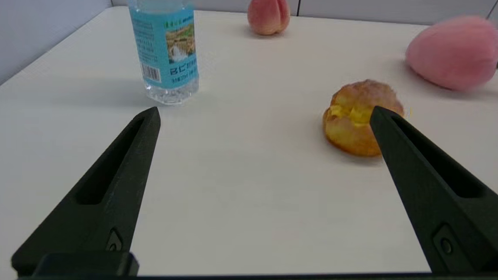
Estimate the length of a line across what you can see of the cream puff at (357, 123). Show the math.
Physical size: about 7.8 cm
Endpoints: (341, 150), (383, 82)
Size in the image = sqrt((383 - 341)^2 + (150 - 82)^2) = 80 px
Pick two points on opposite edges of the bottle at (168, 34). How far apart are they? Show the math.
Physical size: about 6.2 cm
Endpoints: (135, 39), (194, 31)
Size in the image = sqrt((194 - 135)^2 + (39 - 31)^2) = 60 px
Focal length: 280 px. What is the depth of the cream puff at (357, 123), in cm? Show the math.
Distance from the camera = focal length * physical size / size in the image = 280 * 7.8 / 80 = 27.3 cm
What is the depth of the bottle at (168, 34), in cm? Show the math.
Distance from the camera = focal length * physical size / size in the image = 280 * 6.2 / 60 = 28.9 cm
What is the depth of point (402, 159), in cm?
9.9
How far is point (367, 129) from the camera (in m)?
0.26
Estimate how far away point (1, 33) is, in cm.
35.0
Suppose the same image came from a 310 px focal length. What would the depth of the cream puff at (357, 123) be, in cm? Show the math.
Distance from the camera = focal length * physical size / size in the image = 310 * 7.8 / 80 = 30.2 cm
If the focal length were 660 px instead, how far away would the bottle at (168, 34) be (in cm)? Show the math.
Distance from the camera = focal length * physical size / size in the image = 660 * 6.2 / 60 = 68.2 cm
